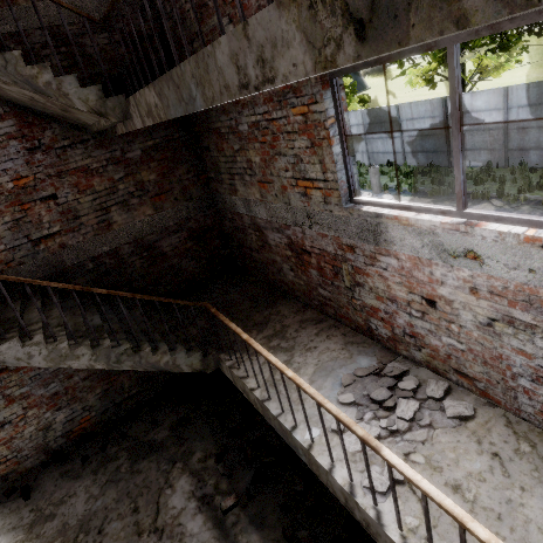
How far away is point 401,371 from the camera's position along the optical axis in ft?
13.9

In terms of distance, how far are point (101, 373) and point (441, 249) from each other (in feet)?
20.6

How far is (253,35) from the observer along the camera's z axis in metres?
1.70

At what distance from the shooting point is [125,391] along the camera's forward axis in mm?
7338

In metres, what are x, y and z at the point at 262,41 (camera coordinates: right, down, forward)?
(-0.04, -1.07, 1.67)

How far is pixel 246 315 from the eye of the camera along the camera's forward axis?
6174 mm

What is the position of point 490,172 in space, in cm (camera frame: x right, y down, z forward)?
(985, -454, 1720)

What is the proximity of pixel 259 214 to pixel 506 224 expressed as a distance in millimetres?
3696

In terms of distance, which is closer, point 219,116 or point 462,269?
point 462,269

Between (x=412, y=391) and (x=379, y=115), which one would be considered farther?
(x=379, y=115)

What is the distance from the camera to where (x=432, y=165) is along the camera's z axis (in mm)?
20595

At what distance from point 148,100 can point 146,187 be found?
343 centimetres

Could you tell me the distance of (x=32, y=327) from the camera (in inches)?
174

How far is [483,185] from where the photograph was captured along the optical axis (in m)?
15.5

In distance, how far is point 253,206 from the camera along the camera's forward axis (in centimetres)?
605

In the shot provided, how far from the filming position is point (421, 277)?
3.75 meters

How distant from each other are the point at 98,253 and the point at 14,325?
2377 millimetres

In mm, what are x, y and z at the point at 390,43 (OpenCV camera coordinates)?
(380, -736, 1181)

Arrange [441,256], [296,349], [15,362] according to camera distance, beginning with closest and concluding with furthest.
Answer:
[441,256], [15,362], [296,349]

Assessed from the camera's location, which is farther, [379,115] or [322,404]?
[379,115]

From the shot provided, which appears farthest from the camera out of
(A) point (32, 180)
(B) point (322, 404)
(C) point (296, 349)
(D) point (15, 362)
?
(A) point (32, 180)

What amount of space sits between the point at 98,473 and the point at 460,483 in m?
5.66

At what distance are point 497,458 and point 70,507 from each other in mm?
5987
